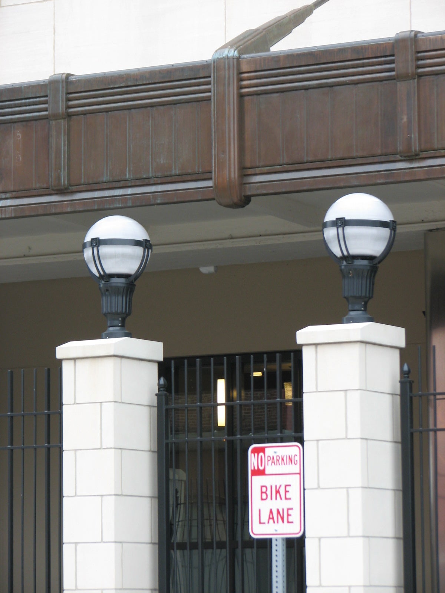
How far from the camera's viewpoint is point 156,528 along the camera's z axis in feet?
40.5

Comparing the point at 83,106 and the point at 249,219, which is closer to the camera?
the point at 83,106

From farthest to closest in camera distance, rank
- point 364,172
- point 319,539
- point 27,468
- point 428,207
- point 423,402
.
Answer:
point 27,468 → point 423,402 → point 428,207 → point 364,172 → point 319,539

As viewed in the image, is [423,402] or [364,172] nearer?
[364,172]

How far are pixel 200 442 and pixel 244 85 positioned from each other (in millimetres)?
3555

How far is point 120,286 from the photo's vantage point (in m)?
12.2

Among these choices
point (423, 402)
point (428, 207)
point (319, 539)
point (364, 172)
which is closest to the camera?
point (319, 539)

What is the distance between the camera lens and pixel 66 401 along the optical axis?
1231cm

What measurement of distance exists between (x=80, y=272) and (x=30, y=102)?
7211 millimetres

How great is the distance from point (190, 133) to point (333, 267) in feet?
24.3

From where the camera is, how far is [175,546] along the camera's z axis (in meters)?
11.9

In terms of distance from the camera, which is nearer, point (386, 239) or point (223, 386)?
point (386, 239)

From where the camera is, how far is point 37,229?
18687 millimetres

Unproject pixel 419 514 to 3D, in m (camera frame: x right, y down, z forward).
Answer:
(1.92, 2.13, 18.69)

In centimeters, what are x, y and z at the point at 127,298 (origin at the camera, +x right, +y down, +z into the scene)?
(-61, 1, 1235)

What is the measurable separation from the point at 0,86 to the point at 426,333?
4.74 metres

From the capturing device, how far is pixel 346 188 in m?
15.2

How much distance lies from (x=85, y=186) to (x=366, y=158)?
8.54ft

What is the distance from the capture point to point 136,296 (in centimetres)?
2364

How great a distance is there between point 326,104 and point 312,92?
160mm

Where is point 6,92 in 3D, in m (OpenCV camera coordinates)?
(-1.77, -1.67, 15.75)

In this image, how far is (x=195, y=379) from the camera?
2320 centimetres

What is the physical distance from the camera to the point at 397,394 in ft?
37.1
